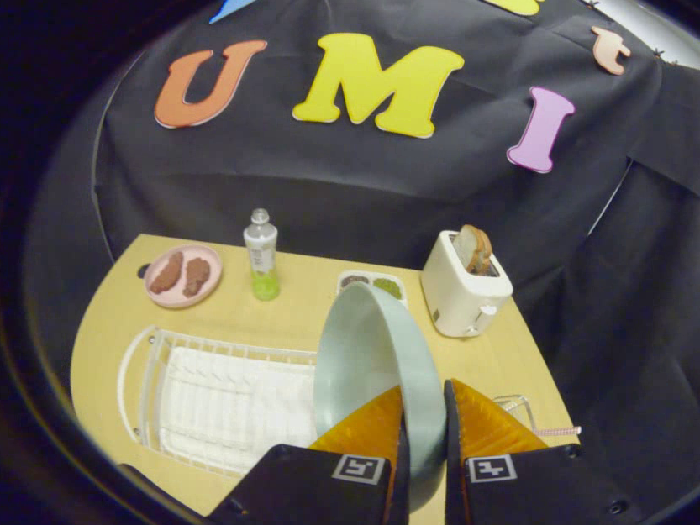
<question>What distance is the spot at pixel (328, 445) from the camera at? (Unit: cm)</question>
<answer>From the viewpoint of this photo, the spot at pixel (328, 445) is 8.0 cm away.</answer>
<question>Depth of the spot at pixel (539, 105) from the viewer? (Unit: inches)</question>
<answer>The camera is separated from the spot at pixel (539, 105) by 19.3 in.</answer>
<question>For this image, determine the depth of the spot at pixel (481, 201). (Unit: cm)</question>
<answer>From the lens, the spot at pixel (481, 201) is about 70.8 cm away.</answer>
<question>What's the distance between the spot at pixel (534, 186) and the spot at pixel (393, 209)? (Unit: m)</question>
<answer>The direct distance between the spot at pixel (534, 186) and the spot at pixel (393, 209) works out to 0.446 m.</answer>
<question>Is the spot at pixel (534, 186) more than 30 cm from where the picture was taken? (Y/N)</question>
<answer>Y</answer>
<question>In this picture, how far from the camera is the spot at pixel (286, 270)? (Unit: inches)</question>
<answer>The camera is separated from the spot at pixel (286, 270) by 27.2 in.</answer>
